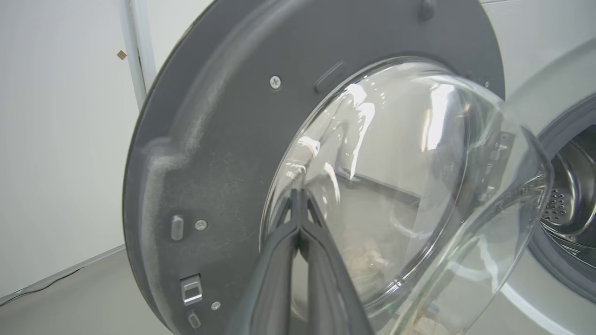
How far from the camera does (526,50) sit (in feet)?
0.938

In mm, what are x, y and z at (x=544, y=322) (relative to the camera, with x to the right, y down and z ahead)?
(404, 261, 342)

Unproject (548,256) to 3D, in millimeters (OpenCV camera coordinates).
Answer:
(393, 147, 335)

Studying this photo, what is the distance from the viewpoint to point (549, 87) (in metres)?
0.286

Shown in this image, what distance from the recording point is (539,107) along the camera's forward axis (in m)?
0.297

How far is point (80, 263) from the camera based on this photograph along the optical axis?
37.0 centimetres

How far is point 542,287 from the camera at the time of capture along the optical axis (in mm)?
347

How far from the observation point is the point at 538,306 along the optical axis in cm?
34.9

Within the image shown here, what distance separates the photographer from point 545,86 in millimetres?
287

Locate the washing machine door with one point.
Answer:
[209,139]

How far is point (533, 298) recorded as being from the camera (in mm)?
355
